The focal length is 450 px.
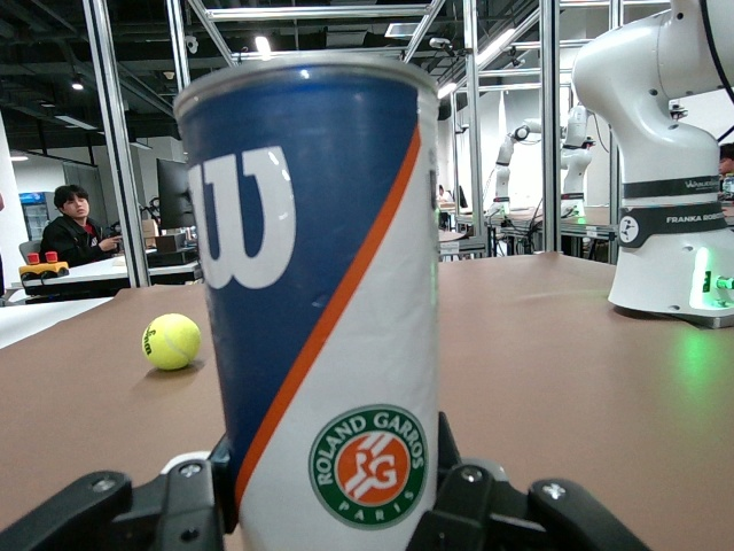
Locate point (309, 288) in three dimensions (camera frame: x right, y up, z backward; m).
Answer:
(-0.014, -0.002, -0.100)

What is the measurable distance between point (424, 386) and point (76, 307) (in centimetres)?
115.2

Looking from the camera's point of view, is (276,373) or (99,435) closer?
(276,373)

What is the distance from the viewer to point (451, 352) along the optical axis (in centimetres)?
53.2

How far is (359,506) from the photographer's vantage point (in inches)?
4.27

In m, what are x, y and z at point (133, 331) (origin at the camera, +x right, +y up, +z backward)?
(-0.402, -0.086, -0.750)

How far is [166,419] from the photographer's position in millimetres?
414

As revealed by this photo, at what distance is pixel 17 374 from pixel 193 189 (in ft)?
2.079

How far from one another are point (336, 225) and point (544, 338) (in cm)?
51.9

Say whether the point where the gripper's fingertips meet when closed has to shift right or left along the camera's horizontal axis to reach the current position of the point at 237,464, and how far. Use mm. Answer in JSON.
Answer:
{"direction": "left", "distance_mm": 24}

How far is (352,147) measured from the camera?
0.097 metres

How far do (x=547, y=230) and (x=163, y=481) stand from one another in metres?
1.329

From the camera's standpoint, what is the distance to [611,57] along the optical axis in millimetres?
581

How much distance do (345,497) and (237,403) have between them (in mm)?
35

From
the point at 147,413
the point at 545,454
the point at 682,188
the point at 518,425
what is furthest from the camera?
the point at 682,188

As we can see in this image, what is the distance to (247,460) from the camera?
0.113 metres

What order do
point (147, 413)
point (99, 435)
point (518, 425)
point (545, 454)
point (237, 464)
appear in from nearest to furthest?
point (237, 464), point (545, 454), point (518, 425), point (99, 435), point (147, 413)

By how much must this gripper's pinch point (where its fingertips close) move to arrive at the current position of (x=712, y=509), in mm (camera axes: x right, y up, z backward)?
(204, -67, -85)

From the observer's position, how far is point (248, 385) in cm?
10.8

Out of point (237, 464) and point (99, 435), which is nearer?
point (237, 464)

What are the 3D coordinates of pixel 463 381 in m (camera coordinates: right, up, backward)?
(0.094, -0.102, -0.449)

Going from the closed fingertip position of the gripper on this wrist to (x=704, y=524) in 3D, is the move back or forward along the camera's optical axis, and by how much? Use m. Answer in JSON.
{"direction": "forward", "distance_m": 0.076}

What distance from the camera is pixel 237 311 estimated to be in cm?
10.5

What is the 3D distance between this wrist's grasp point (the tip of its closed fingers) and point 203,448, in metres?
0.241

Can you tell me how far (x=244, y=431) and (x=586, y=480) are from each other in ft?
0.841

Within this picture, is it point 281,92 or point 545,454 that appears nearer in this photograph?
point 281,92

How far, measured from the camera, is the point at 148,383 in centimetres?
50.4
